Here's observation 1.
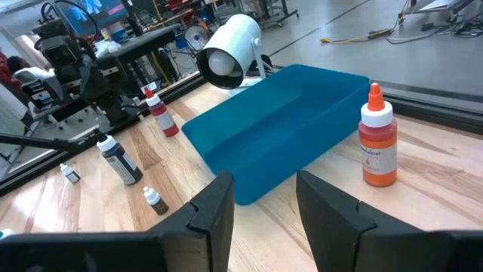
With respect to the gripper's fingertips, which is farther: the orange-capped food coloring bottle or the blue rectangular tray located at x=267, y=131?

The blue rectangular tray

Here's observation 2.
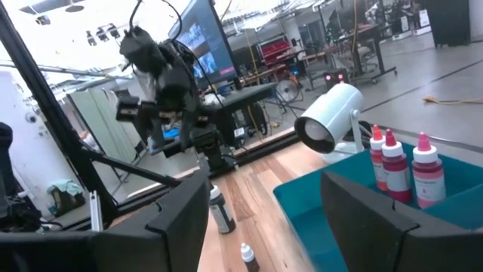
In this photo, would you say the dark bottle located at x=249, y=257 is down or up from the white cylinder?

Down

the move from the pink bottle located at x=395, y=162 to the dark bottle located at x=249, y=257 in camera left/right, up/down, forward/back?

0.225 meters to the left; 0.139 meters down; 0.013 meters back

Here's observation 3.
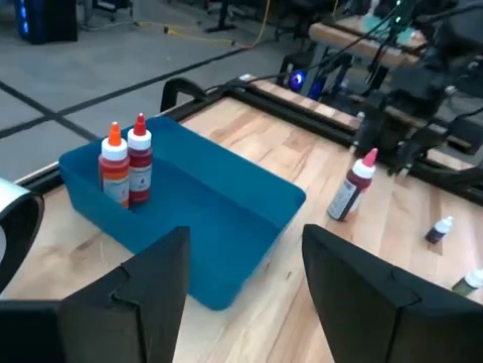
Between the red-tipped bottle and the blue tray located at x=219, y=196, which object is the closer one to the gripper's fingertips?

The red-tipped bottle

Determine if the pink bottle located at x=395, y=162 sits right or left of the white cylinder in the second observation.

Right

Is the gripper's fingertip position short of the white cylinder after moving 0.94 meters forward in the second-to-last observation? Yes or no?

No

